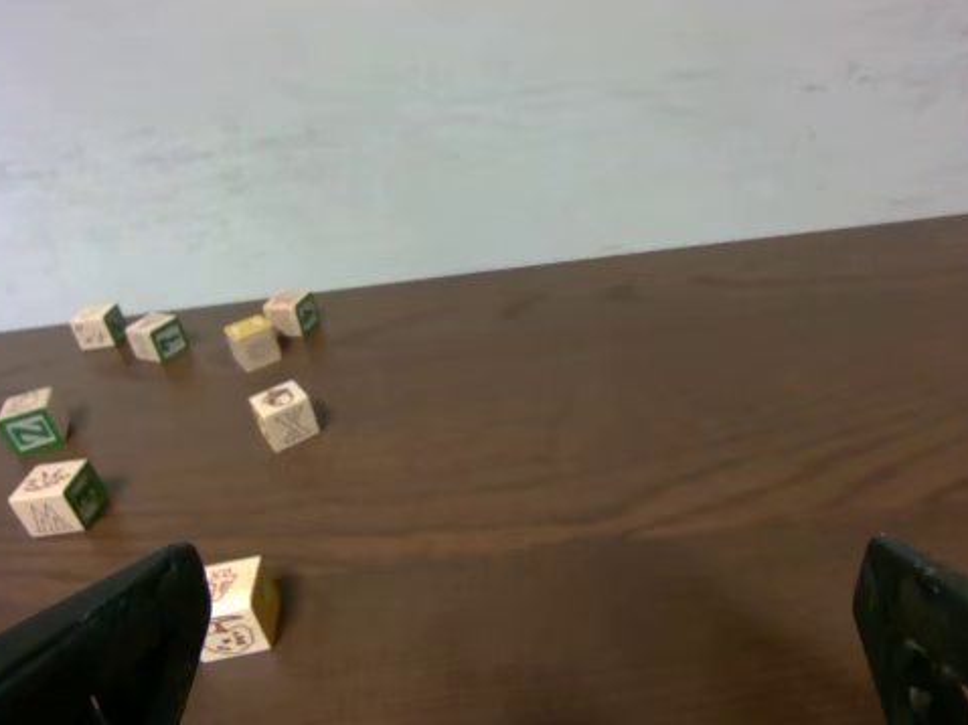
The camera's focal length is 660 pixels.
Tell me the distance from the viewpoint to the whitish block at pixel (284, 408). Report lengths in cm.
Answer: 40.5
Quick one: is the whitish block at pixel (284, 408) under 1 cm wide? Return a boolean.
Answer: false
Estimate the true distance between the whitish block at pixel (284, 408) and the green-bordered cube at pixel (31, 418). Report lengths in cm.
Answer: 18.1
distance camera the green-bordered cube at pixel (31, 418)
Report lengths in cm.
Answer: 43.2
